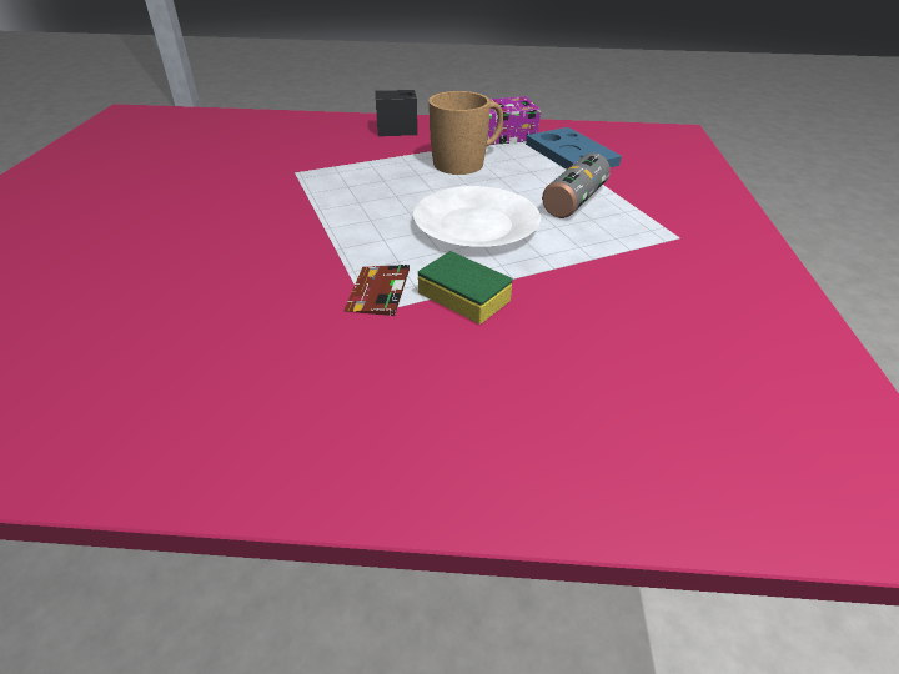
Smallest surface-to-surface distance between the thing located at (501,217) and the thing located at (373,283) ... 6 cm
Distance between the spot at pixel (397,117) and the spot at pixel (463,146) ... 21 cm
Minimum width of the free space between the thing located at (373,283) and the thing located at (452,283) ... 2 cm
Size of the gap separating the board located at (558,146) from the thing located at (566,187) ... 2 cm
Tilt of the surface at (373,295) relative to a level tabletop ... 8°
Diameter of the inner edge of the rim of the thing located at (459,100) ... 9 cm
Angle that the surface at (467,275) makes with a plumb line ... 90°
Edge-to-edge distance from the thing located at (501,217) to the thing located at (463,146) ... 8 cm
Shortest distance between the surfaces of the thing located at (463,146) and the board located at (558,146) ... 7 cm
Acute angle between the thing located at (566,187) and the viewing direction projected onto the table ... 33°
